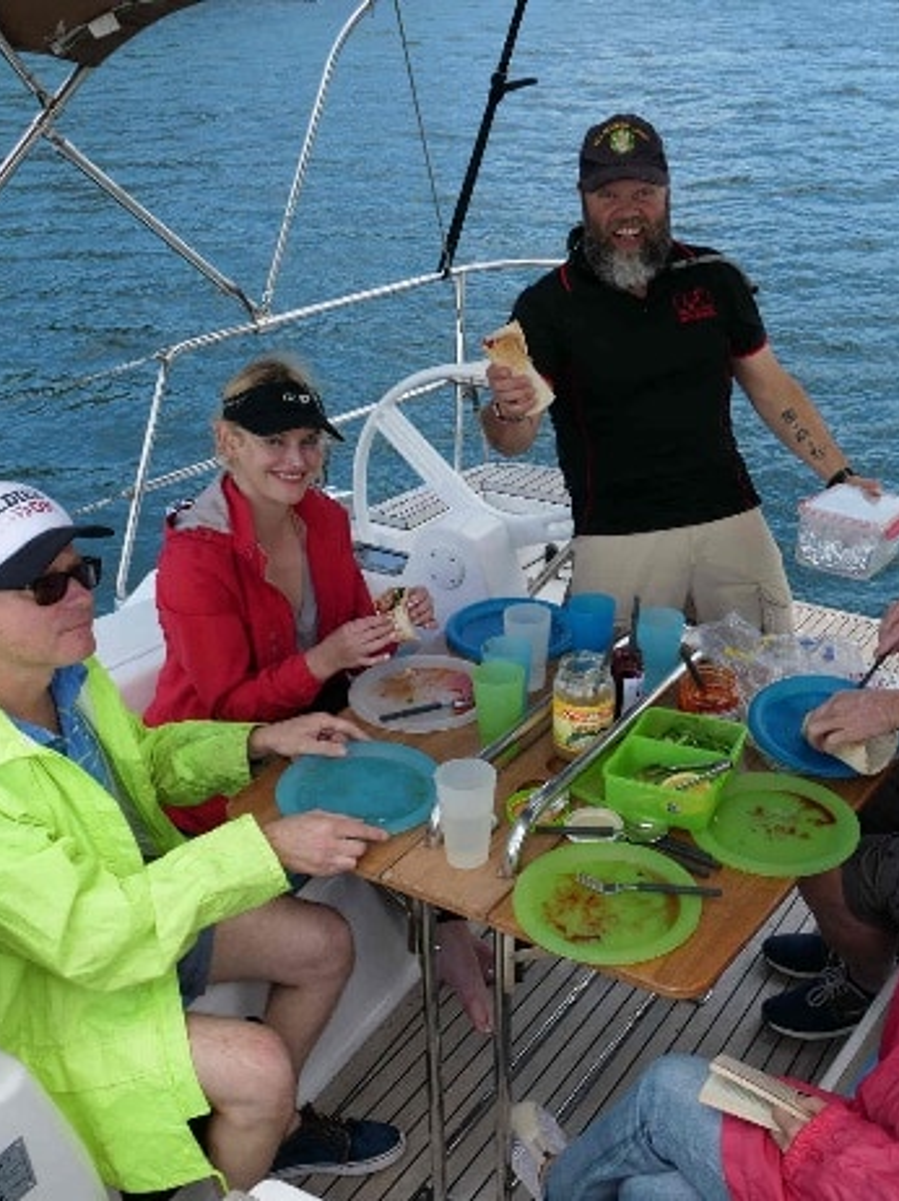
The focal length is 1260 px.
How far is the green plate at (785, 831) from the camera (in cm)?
203.3
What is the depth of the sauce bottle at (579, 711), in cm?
219.4
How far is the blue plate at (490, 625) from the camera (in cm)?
274.2
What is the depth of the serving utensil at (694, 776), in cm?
204.8
